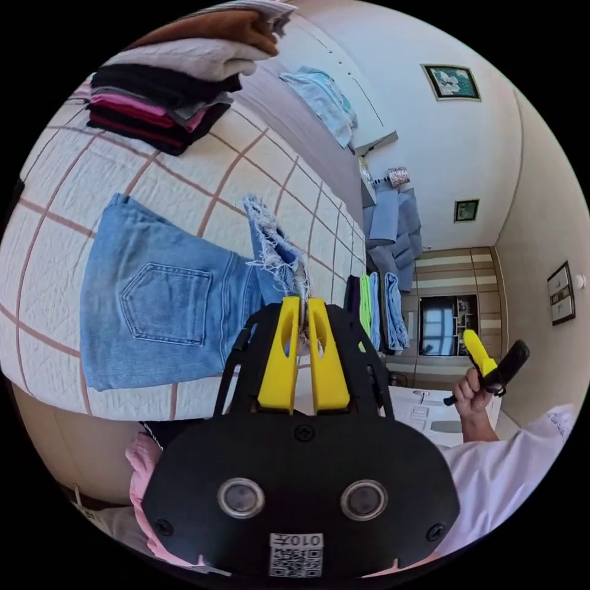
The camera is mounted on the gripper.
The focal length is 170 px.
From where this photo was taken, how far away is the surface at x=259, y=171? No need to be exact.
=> 50 cm
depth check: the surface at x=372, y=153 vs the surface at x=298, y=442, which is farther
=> the surface at x=372, y=153
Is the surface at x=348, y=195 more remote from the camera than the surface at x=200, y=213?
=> yes
